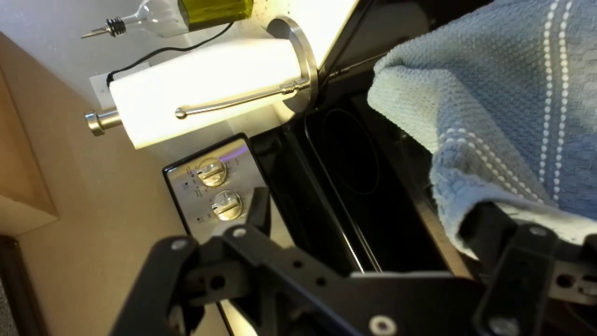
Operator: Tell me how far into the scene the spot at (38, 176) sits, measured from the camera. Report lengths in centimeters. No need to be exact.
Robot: 62 cm
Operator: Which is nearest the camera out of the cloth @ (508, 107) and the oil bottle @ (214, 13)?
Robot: the cloth
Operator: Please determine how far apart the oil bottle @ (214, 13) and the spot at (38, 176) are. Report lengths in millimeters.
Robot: 441 mm
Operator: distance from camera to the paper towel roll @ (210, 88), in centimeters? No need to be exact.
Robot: 51 cm
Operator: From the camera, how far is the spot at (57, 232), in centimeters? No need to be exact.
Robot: 61 cm
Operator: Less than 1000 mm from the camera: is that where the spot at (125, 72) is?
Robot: yep
